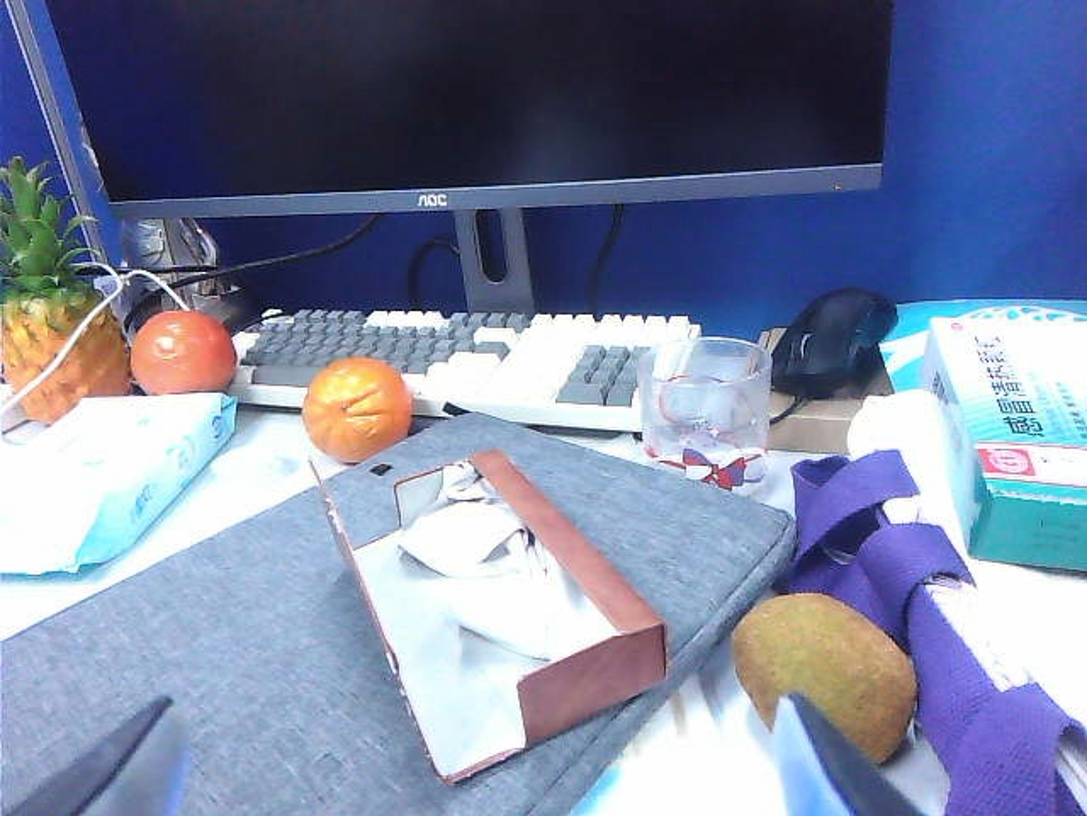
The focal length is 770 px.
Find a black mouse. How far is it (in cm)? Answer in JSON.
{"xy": [829, 337], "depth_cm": 51.6}
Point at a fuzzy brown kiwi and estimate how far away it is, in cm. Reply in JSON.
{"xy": [826, 672], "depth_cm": 28.2}
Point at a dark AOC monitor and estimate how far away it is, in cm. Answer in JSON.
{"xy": [478, 94], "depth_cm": 52.9}
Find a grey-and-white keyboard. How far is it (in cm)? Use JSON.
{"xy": [478, 357], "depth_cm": 62.9}
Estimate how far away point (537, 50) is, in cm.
50.4
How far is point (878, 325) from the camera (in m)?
0.531
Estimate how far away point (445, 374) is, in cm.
61.0
